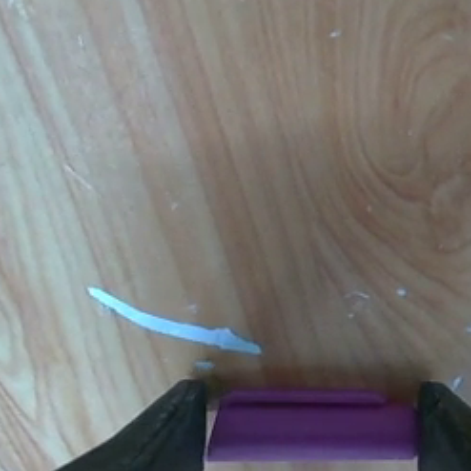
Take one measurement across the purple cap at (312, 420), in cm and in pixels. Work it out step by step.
Physical size ≈ 1.3 cm
Opposite edges: (312, 391), (312, 460)
Apparent size = 460 − 391 = 69 px
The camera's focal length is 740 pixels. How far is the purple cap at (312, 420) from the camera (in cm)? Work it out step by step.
Depth = focal length × physical size / apparent size = 740 × 1.3 / 69 = 13.9 cm
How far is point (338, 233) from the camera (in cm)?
13.0
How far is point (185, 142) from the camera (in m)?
0.12
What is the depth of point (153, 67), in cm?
11.5
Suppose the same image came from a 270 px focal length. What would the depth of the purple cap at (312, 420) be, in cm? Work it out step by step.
Depth = focal length × physical size / apparent size = 270 × 1.3 / 69 = 5.1 cm
